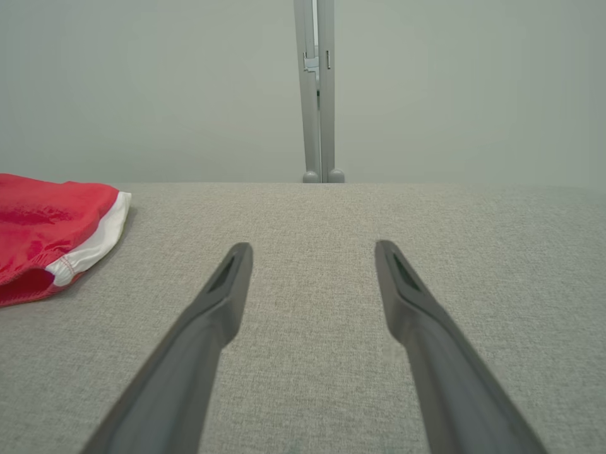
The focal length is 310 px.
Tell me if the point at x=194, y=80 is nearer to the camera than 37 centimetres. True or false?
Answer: false
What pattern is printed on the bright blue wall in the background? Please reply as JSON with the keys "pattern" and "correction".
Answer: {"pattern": null, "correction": "The wall is not bright blue; it is a plain, pale grey-green with no printed pattern."}
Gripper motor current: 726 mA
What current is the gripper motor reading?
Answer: The gripper motor current reads 726 mA.
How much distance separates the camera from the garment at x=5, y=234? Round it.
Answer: 31 centimetres
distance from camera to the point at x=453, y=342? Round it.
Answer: 7 centimetres
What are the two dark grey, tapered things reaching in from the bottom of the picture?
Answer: The gripper's fingers
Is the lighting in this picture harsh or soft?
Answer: Soft and even
